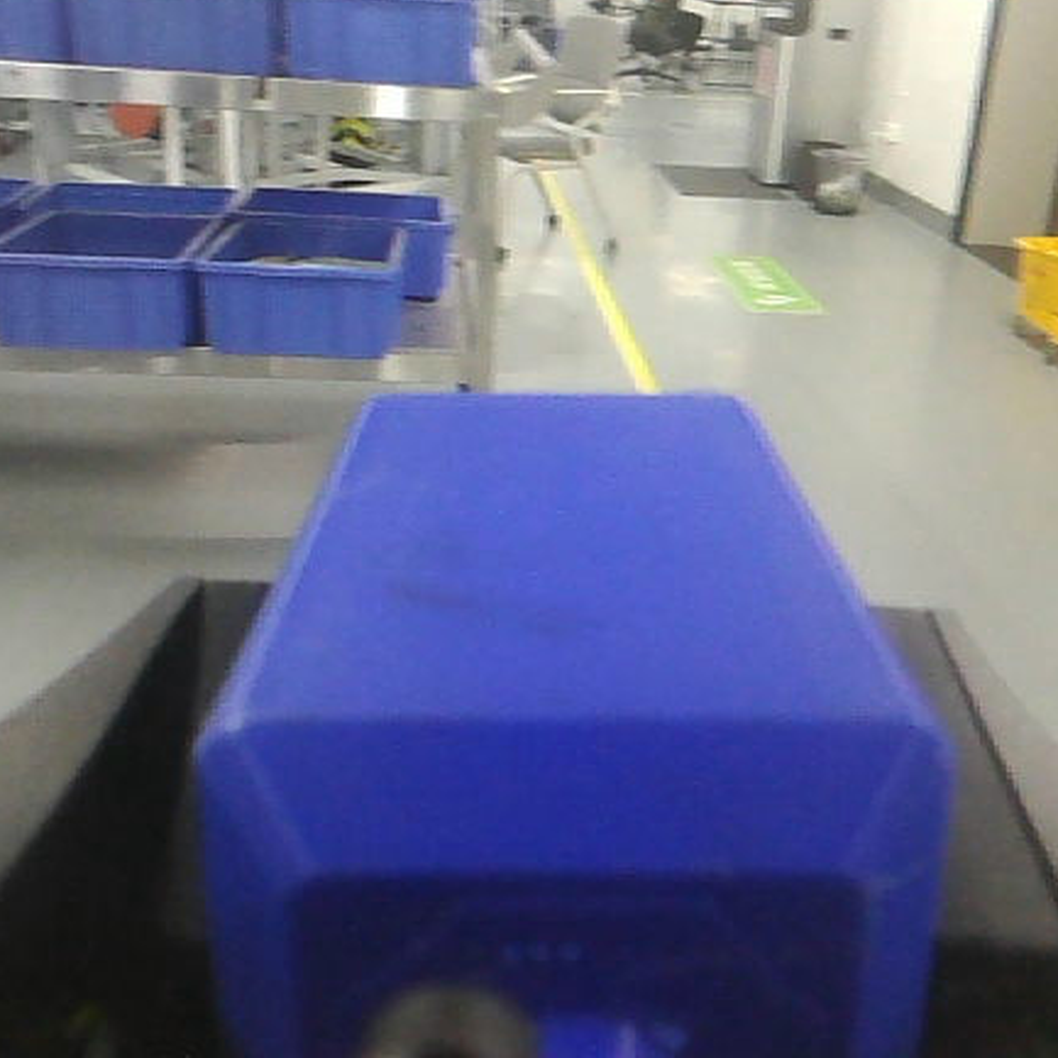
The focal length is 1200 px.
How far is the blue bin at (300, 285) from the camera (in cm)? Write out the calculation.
Actual size ~ 26.4 cm
Endpoints: (203, 282), (398, 290)
Size in pixels = sqrt((398 - 203)**2 + (290 - 282)**2) = 195 px
Depth = focal length * actual size / size in pixels = 1200 * 26.4 / 195 = 162.5 cm
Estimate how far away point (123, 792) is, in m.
0.084
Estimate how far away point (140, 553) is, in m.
2.226
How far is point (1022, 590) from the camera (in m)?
2.331
